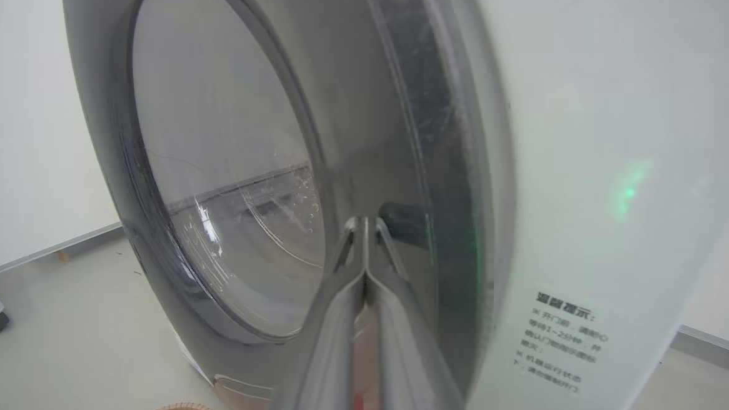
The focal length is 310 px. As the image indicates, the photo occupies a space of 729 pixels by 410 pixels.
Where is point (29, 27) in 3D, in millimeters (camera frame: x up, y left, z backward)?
(480, 898, -741)

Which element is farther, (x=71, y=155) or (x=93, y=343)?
(x=71, y=155)

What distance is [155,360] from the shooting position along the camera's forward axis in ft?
1.962

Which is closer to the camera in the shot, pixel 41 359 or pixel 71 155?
pixel 41 359

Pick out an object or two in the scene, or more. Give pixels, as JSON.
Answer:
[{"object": "door", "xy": [228, 180]}]

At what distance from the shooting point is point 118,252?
38.55 inches

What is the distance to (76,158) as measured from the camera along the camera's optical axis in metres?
0.894

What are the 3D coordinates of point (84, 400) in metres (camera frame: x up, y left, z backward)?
(-0.374, 0.537, -0.509)

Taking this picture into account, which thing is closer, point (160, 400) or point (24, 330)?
point (160, 400)

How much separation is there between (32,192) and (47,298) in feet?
1.035

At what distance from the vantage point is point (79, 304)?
0.749m

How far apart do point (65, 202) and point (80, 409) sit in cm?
69.7

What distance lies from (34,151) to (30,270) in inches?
15.93

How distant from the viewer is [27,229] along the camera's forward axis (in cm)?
81.7

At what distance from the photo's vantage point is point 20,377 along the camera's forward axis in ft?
1.781

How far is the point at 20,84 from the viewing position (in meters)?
0.749

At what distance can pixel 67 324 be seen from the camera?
2.250 ft

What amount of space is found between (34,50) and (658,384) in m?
1.662
